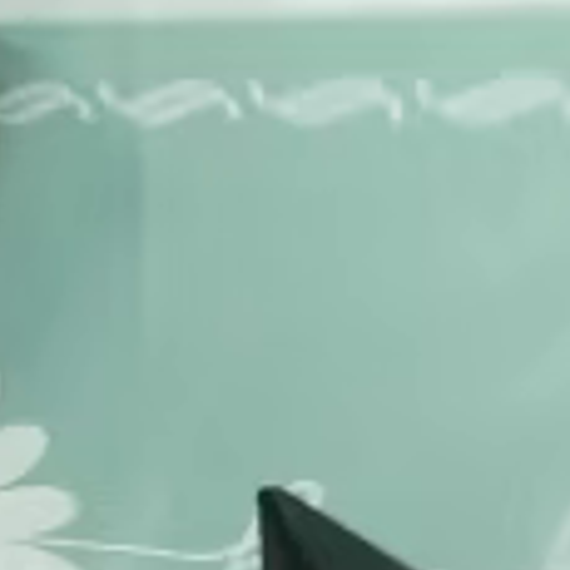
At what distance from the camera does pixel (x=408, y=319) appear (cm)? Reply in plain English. Its depth is about 26.9 cm.
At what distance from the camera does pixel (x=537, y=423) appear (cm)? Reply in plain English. Its depth is about 27.1 cm.
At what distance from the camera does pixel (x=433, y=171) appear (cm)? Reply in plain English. Its depth is about 25.8 cm.
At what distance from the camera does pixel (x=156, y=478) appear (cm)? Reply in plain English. Its depth is about 29.3 cm.
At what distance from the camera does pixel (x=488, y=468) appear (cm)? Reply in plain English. Its depth is about 27.6 cm.
